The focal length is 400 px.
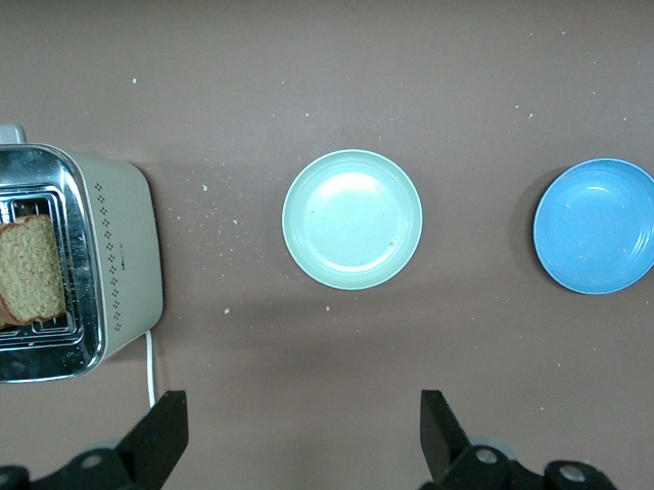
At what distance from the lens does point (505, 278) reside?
23.75 inches

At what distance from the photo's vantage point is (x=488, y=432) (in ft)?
2.071

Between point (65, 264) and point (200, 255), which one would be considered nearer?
point (65, 264)

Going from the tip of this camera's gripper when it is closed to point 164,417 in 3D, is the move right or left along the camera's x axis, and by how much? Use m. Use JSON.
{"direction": "left", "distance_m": 0.044}

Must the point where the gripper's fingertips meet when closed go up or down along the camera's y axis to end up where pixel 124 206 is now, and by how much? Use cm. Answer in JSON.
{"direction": "up", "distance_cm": 11.4}

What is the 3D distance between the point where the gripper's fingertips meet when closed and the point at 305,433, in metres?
0.515

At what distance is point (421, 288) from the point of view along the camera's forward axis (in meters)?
0.602

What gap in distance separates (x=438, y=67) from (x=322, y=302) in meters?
0.383

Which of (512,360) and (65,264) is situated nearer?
(65,264)

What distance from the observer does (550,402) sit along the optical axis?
0.628 m

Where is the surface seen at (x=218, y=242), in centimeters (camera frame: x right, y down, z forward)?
(-16.6, -1.0, 58.8)

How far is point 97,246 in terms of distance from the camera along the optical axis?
41.7cm

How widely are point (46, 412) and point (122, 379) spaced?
132 mm

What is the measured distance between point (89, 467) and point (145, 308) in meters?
0.462

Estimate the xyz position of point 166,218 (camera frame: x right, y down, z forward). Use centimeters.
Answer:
(-24.2, -4.5, 58.2)

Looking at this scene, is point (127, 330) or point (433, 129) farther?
point (433, 129)

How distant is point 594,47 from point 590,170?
17.8 cm

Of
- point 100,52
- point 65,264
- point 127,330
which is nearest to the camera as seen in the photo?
point 65,264

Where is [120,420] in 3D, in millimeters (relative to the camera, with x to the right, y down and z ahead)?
(-329, 268, 615)

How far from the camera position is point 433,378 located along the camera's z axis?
0.619 m

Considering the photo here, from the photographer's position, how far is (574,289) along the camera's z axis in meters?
0.582

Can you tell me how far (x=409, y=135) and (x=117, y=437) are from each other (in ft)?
2.124

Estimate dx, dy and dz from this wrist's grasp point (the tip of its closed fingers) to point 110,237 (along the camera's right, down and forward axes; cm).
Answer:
(-23.7, -7.6, 28.0)

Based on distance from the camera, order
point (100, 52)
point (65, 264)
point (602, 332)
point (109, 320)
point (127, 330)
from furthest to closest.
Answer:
point (602, 332) > point (100, 52) > point (127, 330) > point (109, 320) > point (65, 264)

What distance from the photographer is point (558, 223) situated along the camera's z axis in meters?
0.589

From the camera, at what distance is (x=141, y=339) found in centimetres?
59.9

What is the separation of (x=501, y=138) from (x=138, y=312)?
1.832 feet
